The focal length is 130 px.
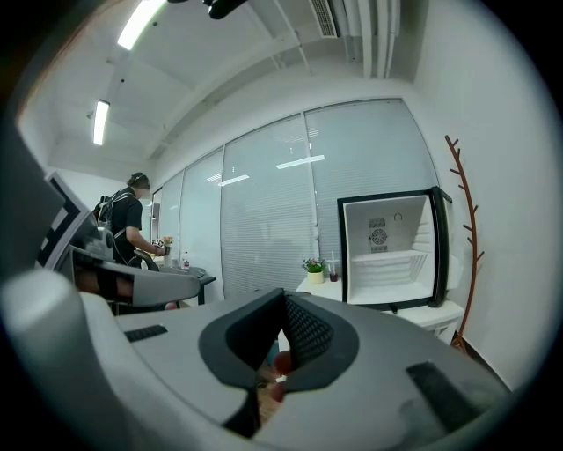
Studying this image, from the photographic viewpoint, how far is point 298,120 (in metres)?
1.18

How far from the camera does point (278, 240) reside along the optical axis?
3.820ft

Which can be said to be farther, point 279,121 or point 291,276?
point 279,121

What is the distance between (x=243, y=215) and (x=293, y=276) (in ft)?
2.55

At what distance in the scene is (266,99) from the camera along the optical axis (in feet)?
4.50

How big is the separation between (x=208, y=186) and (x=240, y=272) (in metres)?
1.23

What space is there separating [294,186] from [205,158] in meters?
1.58

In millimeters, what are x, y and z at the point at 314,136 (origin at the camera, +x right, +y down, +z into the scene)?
(309, -799, 1100)

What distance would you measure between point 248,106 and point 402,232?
2.23 m

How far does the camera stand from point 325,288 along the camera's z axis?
754 millimetres

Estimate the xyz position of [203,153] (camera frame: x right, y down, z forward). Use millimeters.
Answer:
(-1226, -1074, 1771)

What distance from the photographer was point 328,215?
39.66 inches

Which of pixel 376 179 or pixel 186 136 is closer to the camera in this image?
pixel 376 179

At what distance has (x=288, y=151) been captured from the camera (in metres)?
1.19

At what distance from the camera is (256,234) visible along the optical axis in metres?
1.26

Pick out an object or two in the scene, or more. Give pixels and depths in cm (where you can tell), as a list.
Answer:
- person (132, 220)
- fridge (391, 251): 56.9 cm

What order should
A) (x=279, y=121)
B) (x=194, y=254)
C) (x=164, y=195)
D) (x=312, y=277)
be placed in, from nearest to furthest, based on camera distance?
(x=312, y=277) → (x=279, y=121) → (x=194, y=254) → (x=164, y=195)

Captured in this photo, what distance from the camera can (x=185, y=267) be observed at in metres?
1.47
